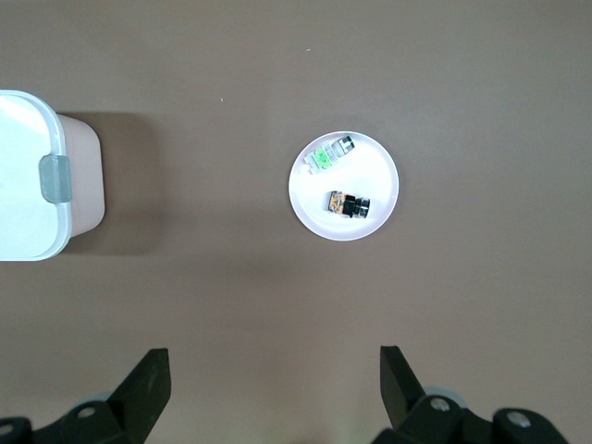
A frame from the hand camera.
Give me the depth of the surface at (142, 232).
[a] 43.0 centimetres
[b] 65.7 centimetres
[b]
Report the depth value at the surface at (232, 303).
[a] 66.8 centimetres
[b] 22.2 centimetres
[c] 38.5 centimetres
[a]
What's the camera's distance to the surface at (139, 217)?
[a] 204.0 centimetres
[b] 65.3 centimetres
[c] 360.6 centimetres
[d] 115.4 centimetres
[b]
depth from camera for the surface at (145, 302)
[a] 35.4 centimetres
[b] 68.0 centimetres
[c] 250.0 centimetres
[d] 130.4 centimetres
[b]
